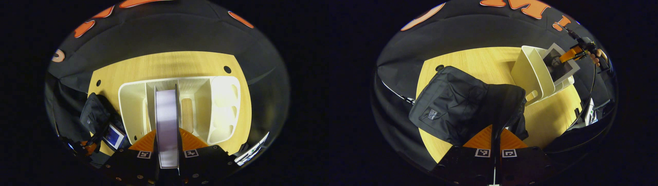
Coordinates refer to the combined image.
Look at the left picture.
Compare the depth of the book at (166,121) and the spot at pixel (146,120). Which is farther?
the spot at pixel (146,120)
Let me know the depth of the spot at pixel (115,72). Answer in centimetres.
~43.5 cm
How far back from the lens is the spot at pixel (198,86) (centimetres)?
~23.8 cm
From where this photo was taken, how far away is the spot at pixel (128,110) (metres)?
~0.254 m
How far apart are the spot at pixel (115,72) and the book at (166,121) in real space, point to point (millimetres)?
~496 mm
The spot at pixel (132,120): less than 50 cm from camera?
yes
